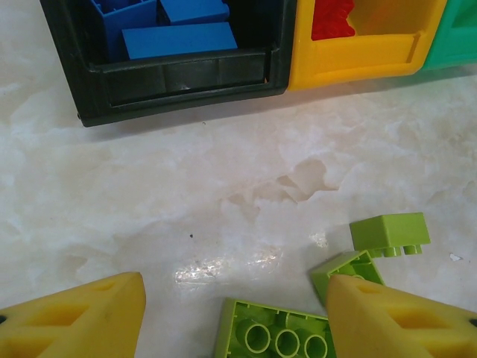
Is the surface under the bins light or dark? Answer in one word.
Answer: Light
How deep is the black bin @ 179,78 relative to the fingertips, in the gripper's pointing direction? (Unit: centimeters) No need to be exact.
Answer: 9 cm
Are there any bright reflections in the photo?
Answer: Yes, there are bright, speckled reflections on the pale surface between the gripper fingers.
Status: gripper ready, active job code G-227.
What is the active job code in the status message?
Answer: The active job code is G-227.
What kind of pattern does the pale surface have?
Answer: Mottled, marble-like patches
